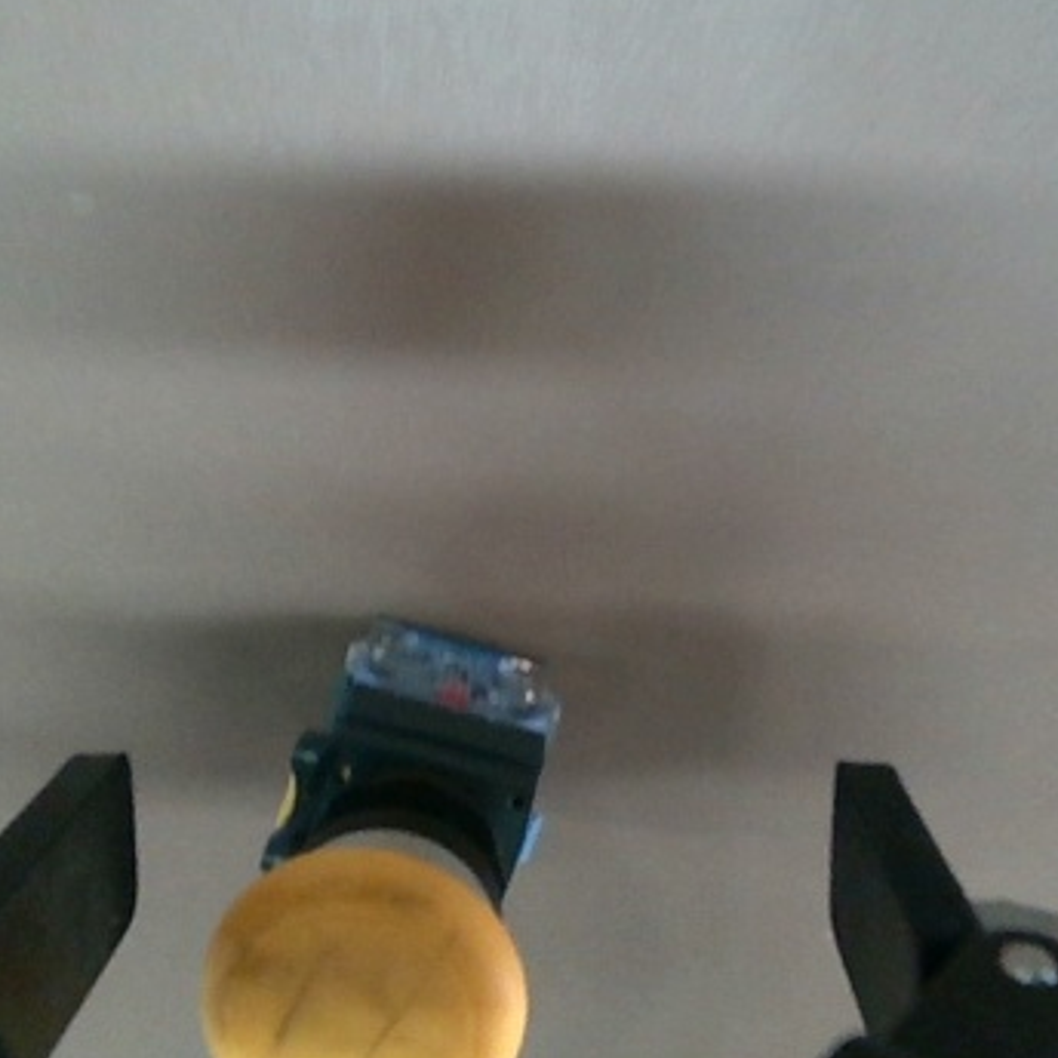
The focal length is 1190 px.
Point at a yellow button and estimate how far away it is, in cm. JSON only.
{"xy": [364, 973], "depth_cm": 13.7}
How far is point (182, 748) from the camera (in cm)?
21.6
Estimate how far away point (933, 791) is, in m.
0.22
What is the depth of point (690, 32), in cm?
19.3
